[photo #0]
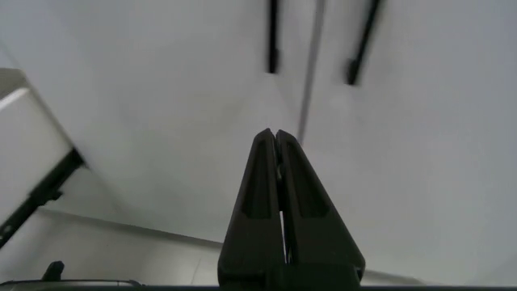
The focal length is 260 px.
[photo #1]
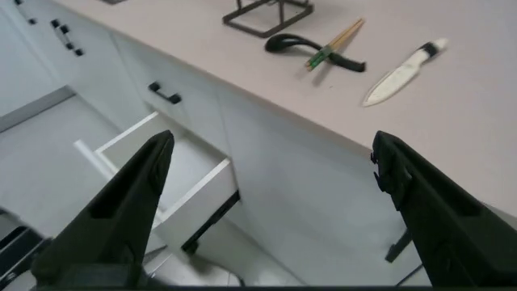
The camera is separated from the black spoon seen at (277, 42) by 42 centimetres.
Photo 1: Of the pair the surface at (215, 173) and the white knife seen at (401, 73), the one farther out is the surface at (215, 173).
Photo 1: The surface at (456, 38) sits 44 centimetres from the camera.
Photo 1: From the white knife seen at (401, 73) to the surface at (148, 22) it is 52 centimetres.
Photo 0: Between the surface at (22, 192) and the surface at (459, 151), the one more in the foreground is the surface at (459, 151).
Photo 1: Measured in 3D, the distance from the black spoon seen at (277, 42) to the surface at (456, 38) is 31 centimetres.
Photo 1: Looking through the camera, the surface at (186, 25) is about 55 centimetres away.
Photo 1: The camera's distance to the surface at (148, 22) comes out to 57 centimetres.
